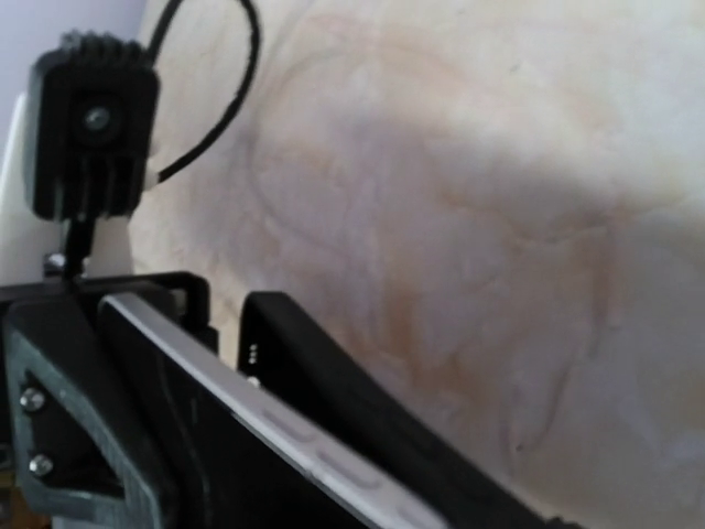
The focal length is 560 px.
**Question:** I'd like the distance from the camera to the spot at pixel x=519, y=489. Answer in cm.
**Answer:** ~15.1 centimeters

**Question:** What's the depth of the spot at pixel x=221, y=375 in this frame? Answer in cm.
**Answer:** ~10.2 centimeters

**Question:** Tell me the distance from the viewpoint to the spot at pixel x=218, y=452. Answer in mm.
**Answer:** ~96 millimeters

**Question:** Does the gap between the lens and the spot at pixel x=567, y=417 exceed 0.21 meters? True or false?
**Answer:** false

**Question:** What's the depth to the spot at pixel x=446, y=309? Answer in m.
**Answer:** ~0.181 meters

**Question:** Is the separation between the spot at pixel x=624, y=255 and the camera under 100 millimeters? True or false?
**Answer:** false

